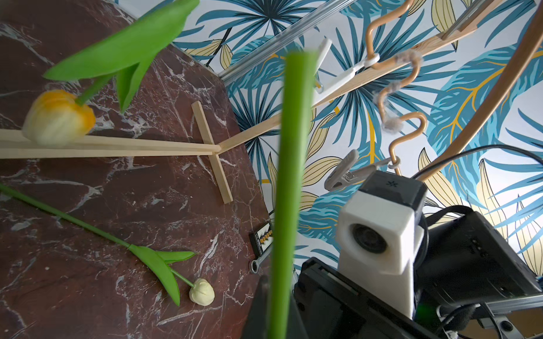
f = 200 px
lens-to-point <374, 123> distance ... 686 mm
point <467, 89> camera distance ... 597 mm
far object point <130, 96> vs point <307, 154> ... point <307, 154>
